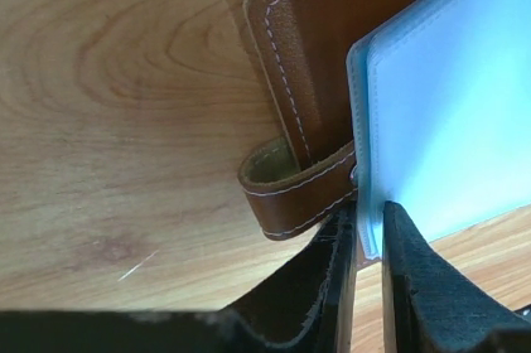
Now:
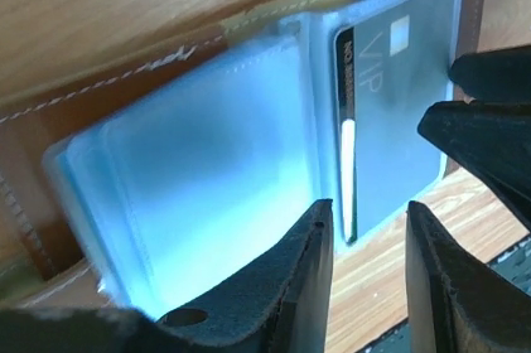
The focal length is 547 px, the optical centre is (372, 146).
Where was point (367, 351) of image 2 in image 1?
[524, 312]
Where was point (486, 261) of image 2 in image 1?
out of view
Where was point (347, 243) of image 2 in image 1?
out of view
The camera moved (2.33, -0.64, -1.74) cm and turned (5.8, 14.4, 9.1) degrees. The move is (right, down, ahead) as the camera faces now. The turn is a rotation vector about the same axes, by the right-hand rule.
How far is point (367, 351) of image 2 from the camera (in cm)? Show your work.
In image 1: (524, 312)
Lens distortion: small
Corrected for the turn = (524, 312) rotated by (-5.8, -14.4, -9.1) degrees = (414, 350)
Parallax in x = 414 - 367 = 47 px
Pixels from centre = 414 - 372 = 42 px
Depth = (focal length * move right - pixels from centre * move ahead) / parallax = (547 * 2.33 - 42 * (-1.74)) / 47 = (1274.51 - (-73.08)) / 47 = 1347.59 / 47 = 28.7 cm
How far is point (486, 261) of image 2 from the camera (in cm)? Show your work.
In image 1: out of view, so can't triangulate
Depth by eye ~ 34.1 cm
